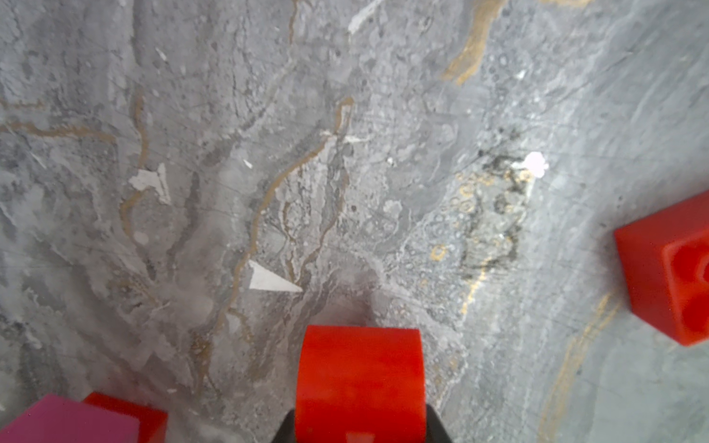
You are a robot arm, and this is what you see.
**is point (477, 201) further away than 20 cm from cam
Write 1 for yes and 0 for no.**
0

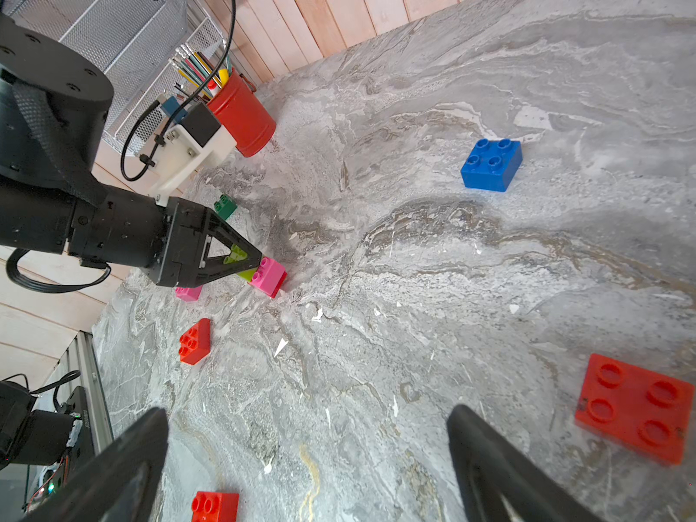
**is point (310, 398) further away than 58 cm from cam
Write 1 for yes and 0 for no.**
0

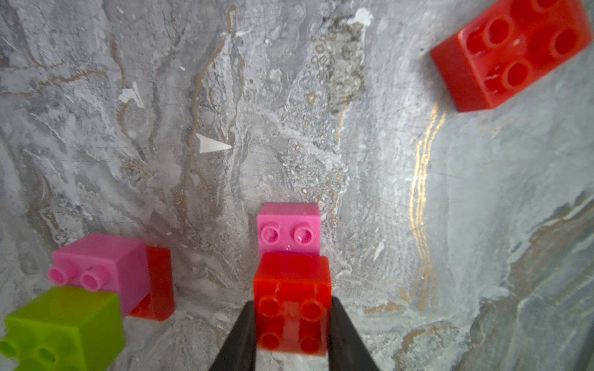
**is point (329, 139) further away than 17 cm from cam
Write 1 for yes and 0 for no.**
0

